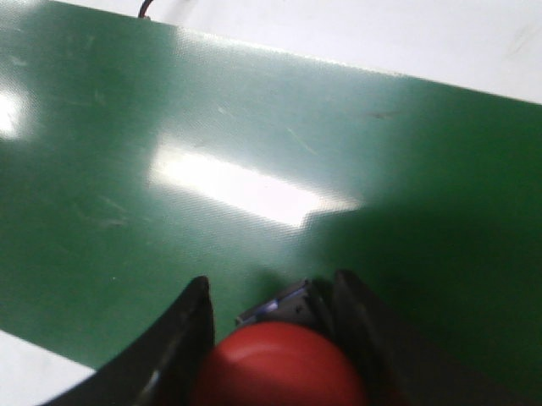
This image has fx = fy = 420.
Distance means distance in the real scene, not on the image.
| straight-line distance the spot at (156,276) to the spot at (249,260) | 40 millimeters |
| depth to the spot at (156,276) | 172 millimeters |
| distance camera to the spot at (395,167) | 156 millimeters |
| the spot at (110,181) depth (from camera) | 179 millimeters |
